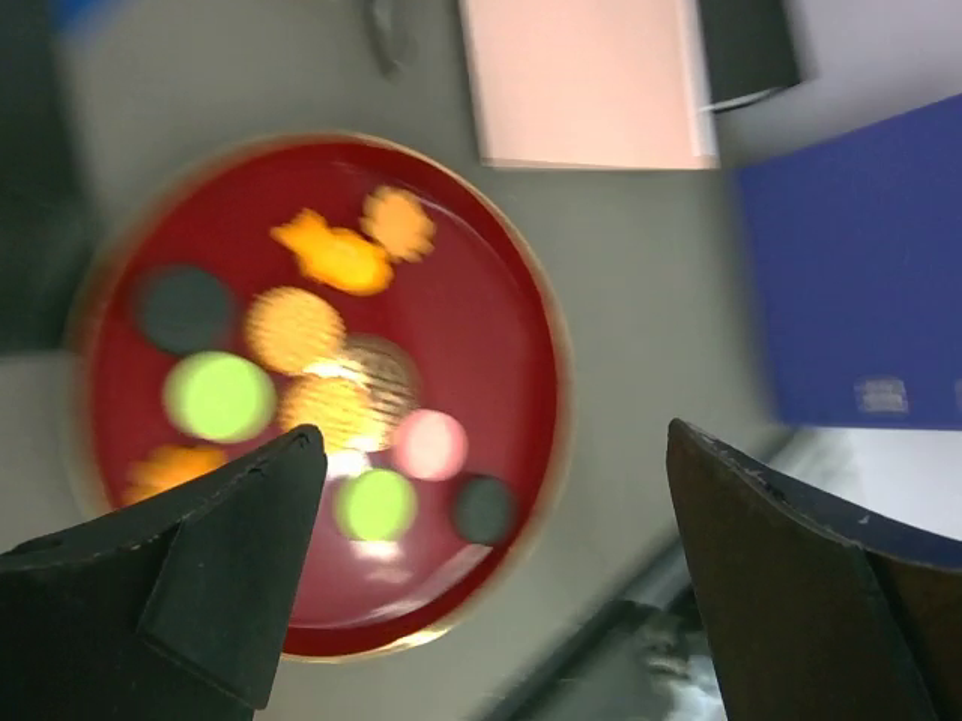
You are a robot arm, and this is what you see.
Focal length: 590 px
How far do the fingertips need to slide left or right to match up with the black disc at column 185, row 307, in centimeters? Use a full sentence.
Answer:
Measured left/right from the fingertips, the black disc at column 185, row 307 sits 15.4 centimeters left.
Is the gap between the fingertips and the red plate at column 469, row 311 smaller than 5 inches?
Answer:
No
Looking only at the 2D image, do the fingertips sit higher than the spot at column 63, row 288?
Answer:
No.
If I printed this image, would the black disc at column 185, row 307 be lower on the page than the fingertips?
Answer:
No.
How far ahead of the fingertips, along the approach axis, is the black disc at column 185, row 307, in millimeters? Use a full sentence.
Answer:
The approach depth from the fingertips to the black disc at column 185, row 307 is about 126 millimeters.
